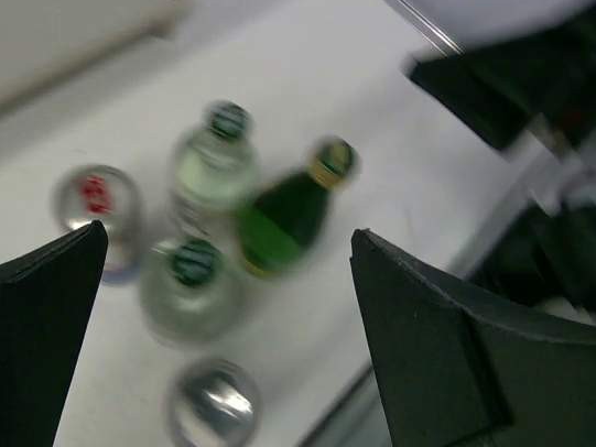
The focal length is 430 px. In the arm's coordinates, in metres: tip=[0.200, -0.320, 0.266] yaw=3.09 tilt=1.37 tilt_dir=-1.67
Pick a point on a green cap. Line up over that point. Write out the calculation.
Green cap: pixel (195, 262)
Where the gripper would land: (189, 310)
Gap right in the picture ≈ -0.003 m
Gap up in the picture ≈ 0.016 m
Picture right, in the arm's axes = (cos(yaw), sin(yaw)) = (cos(3.09), sin(3.09)) = (-0.999, 0.052)
Picture up, in the arm's axes = (-sin(yaw), cos(yaw)) = (-0.052, -0.999)
Move = gap right · picture right + gap up · picture up = -0.003 · (-0.999, 0.052) + 0.016 · (-0.052, -0.999) = (0.002, -0.016) m
New position = tip + move = (0.200, -0.320) + (0.002, -0.016) = (0.202, -0.336) m
Length of the move = √(0.002² + (-0.016)²) = 0.016 m
Lined up before moving (within 0.02 m)? 0.016 < 0.02, so yes
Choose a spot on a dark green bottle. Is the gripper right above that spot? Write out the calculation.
Dark green bottle: pixel (281, 224)
Where the gripper would land: (189, 310)
Gap right in the picture ≈ 0.063 m
Gap up in the picture ≈ 0.066 m
Picture right, in the arm's axes = (cos(yaw), sin(yaw)) = (cos(3.09), sin(3.09)) = (-0.999, 0.052)
Picture up, in the arm's axes = (-sin(yaw), cos(yaw)) = (-0.052, -0.999)
Move = gap right · picture right + gap up · picture up = 0.063 · (-0.999, 0.052) + 0.066 · (-0.052, -0.999) = (-0.066, -0.063) m
New position = tip + move = (0.200, -0.320) + (-0.066, -0.063) = (0.134, -0.383) m
Length of the move = √((-0.066)² + (-0.063)²) = 0.091 m
Lined up (within 0.02 m)? 0.091 ≥ 0.02, so no
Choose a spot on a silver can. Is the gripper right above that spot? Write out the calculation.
Silver can: pixel (99, 193)
Where the gripper would land: (189, 310)
Gap right in the picture ≈ -0.062 m
Gap up in the picture ≈ 0.067 m
Picture right, in the arm's axes = (cos(yaw), sin(yaw)) = (cos(3.09), sin(3.09)) = (-0.999, 0.052)
Picture up, in the arm's axes = (-sin(yaw), cos(yaw)) = (-0.052, -0.999)
Move = gap right · picture right + gap up · picture up = -0.062 · (-0.999, 0.052) + 0.067 · (-0.052, -0.999) = (0.058, -0.070) m
New position = tip + move = (0.200, -0.320) + (0.058, -0.070) = (0.258, -0.390) m
Length of the move = √(0.058² + (-0.070)²) = 0.091 m
Lined up (within 0.02 m)? 0.091 ≥ 0.02, so no
